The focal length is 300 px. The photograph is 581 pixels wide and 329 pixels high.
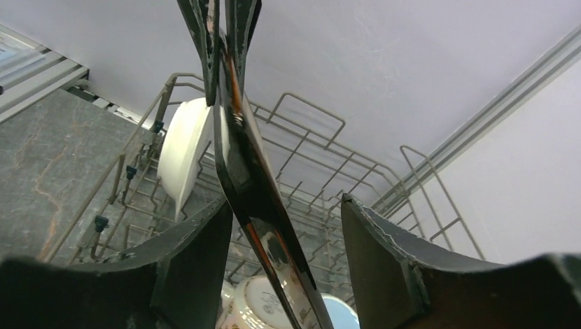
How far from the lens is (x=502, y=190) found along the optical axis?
49.5 cm

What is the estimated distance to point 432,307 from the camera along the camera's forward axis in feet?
0.184

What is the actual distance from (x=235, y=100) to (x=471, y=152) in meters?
0.597

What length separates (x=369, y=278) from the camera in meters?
0.096

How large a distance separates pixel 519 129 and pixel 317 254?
0.418 metres

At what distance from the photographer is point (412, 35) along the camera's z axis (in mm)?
512

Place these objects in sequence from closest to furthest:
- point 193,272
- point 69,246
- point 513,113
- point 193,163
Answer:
point 193,272 < point 193,163 < point 69,246 < point 513,113

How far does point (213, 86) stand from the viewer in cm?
15.9

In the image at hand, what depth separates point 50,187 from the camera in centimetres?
42.3

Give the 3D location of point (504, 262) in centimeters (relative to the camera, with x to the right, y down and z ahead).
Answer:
(31.5, 14.4, 44.2)

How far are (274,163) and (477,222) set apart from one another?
15.47 inches

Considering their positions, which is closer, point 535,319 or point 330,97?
point 535,319

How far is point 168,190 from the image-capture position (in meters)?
0.369

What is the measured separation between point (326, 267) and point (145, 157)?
0.387m

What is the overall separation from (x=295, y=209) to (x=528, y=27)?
1.687ft

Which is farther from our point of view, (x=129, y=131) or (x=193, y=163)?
(x=129, y=131)

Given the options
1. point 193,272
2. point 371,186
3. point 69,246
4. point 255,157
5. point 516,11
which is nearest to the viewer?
point 193,272

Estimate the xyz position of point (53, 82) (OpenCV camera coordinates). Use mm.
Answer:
(-433, -150, 547)

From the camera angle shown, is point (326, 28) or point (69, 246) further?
point (326, 28)

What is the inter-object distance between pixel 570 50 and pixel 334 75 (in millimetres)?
372

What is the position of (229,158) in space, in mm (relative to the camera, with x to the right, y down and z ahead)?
(-24, -2, 118)

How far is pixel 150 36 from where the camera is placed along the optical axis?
558 mm

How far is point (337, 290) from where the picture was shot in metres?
0.549
